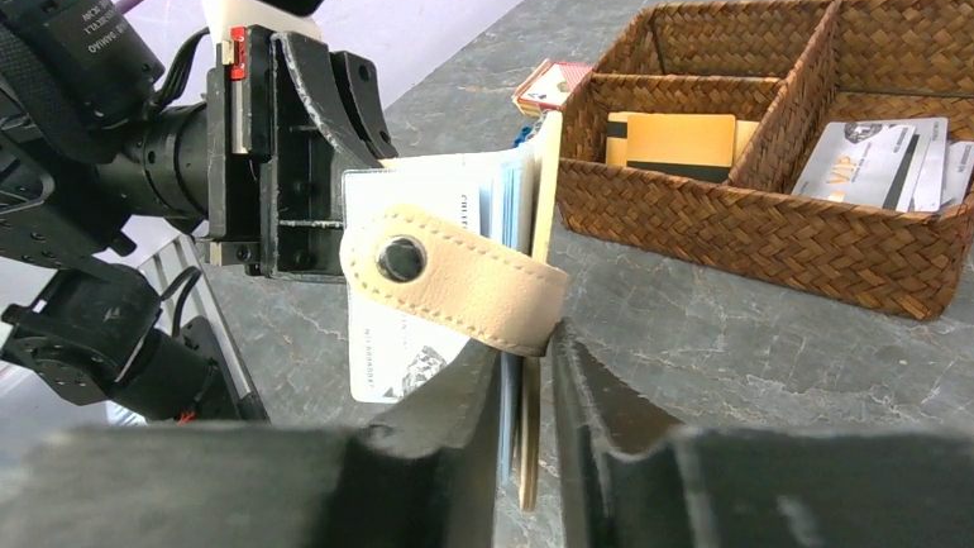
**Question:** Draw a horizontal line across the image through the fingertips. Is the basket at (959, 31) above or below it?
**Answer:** The basket at (959, 31) appears above the fingertips in the image.

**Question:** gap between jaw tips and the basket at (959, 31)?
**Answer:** The fingertips are 371 mm from the basket at (959, 31).

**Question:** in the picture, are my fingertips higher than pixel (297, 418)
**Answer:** Yes.

